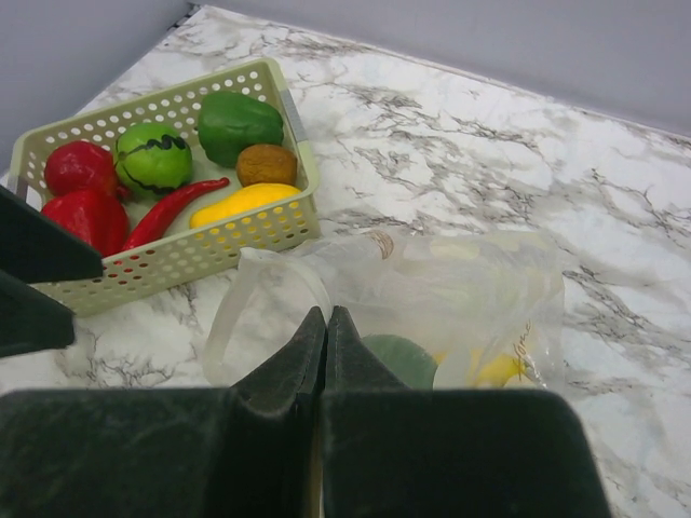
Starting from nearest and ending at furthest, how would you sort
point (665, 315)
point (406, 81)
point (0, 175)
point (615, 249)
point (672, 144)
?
point (665, 315)
point (615, 249)
point (672, 144)
point (406, 81)
point (0, 175)

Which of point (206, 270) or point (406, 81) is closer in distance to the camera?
point (206, 270)

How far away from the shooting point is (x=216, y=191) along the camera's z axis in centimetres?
48.6

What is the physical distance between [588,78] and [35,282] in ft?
1.78

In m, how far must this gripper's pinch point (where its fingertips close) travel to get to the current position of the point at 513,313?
0.26

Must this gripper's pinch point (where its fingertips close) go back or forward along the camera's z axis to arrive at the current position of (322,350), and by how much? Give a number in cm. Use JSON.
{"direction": "back", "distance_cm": 4.4}

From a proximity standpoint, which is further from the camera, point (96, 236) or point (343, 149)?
point (343, 149)

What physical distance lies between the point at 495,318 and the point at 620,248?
14.6cm

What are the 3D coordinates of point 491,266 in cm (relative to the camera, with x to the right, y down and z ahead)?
(13.1, 0.4, 38.6)

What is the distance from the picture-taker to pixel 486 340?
354 millimetres

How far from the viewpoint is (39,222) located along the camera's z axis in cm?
20.1

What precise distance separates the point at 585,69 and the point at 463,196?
0.20 meters

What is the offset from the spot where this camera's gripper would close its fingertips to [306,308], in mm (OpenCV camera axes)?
(-34, 25, 256)

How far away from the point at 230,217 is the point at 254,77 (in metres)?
0.20

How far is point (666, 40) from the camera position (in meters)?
0.40

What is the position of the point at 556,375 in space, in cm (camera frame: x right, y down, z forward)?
(16.9, 9.3, 34.2)

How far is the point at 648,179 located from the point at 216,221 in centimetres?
42.7

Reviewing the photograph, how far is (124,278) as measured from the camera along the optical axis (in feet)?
1.29

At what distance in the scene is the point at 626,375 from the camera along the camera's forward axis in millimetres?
340

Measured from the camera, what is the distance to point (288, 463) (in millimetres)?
54

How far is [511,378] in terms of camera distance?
321 millimetres

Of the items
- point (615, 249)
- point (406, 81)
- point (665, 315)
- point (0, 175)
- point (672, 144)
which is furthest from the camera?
point (0, 175)

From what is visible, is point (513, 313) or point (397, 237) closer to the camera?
point (513, 313)

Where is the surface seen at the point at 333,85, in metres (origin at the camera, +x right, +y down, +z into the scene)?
(-0.020, -0.232, 0.557)

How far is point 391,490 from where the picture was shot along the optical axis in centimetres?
2.9

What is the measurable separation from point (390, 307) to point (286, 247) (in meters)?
0.12

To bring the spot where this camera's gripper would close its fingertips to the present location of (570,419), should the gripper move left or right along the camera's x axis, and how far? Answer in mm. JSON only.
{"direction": "right", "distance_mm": 23}
